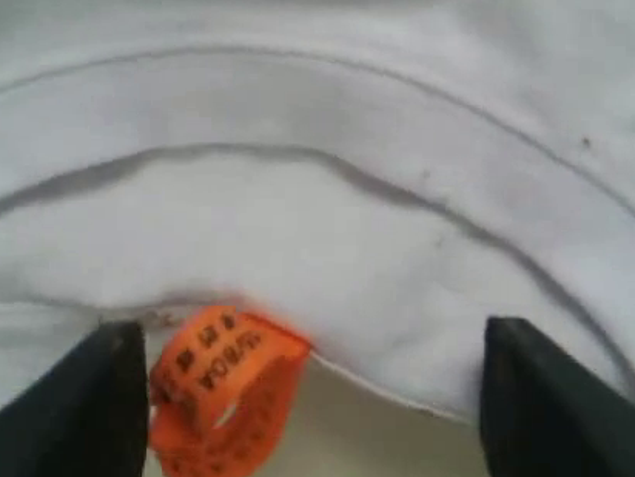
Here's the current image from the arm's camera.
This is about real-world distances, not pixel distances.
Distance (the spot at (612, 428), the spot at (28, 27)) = 12 centimeters
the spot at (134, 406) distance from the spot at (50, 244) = 6 centimeters
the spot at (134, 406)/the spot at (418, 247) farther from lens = the spot at (418, 247)
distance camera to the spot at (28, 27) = 14 centimeters
